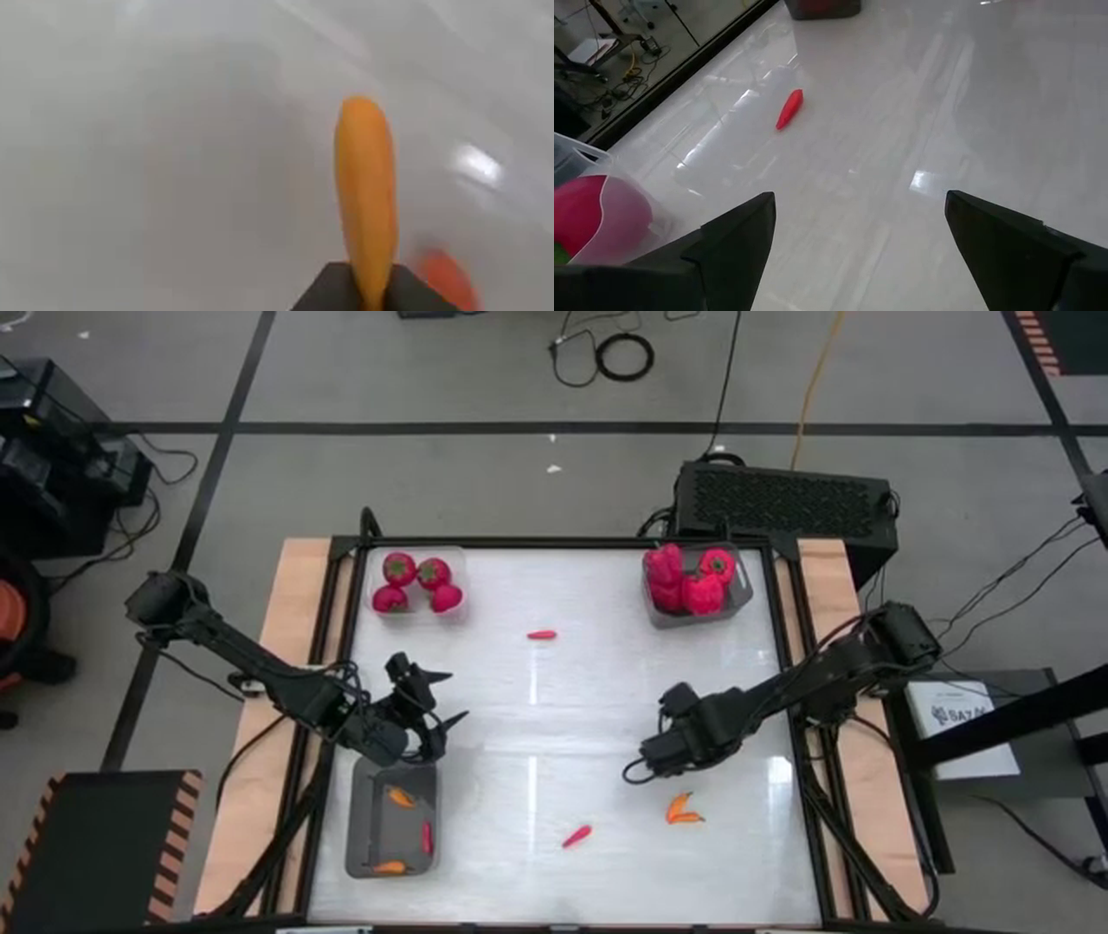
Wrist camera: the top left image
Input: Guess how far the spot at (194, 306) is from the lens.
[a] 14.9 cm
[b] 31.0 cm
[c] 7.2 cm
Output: [a]
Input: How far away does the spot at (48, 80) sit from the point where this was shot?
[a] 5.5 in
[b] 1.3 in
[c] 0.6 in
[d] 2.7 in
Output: [a]
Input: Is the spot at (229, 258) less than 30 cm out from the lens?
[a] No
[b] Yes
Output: [b]
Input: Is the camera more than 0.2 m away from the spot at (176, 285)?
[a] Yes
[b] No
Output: [b]
